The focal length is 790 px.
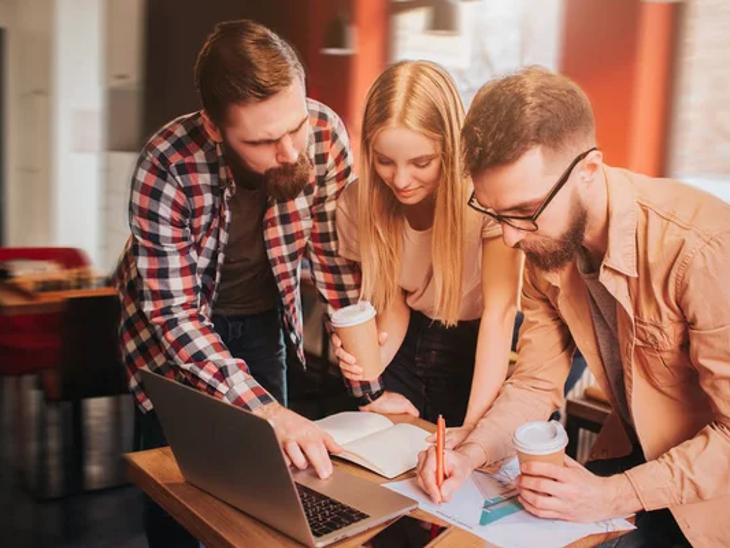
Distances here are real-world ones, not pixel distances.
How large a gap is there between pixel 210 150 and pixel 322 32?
358 cm

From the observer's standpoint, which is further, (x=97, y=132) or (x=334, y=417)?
(x=97, y=132)

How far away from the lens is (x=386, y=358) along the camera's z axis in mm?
2051

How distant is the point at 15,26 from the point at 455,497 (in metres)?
7.19

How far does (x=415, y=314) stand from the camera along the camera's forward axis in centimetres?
210

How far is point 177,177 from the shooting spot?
191 cm

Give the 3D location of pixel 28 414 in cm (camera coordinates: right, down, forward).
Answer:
(-189, 79, 441)

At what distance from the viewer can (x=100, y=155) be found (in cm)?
651

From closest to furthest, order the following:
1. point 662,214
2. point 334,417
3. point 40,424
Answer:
point 662,214, point 334,417, point 40,424

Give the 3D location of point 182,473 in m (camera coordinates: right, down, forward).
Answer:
(-0.33, 0.36, 1.43)

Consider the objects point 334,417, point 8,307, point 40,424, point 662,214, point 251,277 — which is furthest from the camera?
point 40,424

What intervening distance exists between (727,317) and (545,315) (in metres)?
0.47

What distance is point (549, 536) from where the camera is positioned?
4.00 feet

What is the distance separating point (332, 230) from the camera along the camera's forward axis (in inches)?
83.1

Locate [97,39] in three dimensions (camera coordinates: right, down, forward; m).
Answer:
(-2.17, -1.91, 6.40)

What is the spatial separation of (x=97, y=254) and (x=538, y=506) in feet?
19.9

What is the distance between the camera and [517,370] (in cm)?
174

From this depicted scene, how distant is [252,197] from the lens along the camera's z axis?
2123mm

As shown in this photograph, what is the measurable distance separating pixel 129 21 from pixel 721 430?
5.84 metres

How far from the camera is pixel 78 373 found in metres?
3.31

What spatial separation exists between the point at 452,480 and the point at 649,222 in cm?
58

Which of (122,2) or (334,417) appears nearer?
(334,417)

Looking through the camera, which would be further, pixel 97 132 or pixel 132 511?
pixel 97 132
